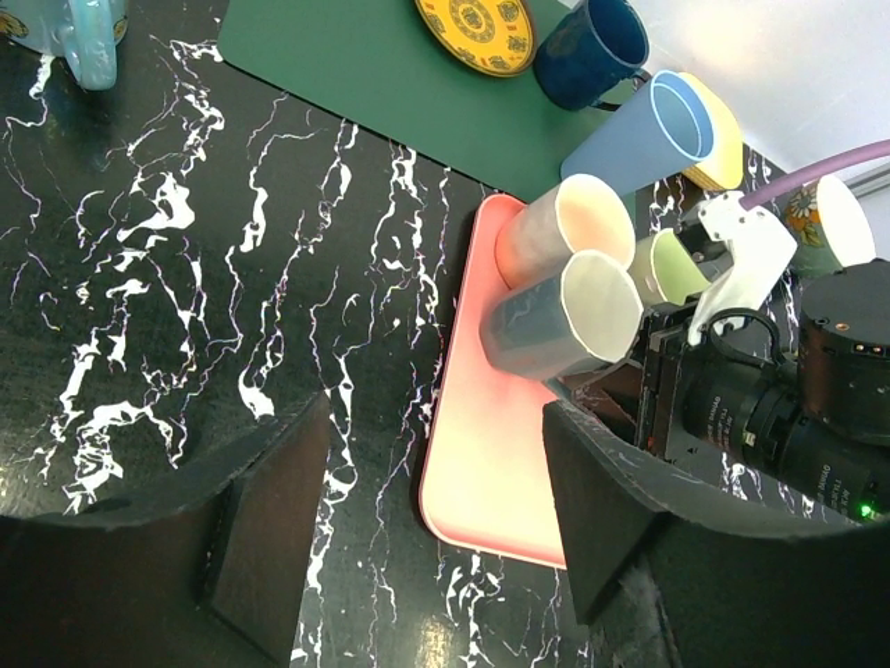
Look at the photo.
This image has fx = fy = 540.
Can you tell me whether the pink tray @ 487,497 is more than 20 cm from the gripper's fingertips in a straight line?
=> yes
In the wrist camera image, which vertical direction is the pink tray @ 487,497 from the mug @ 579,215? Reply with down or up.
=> down
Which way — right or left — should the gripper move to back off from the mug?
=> left
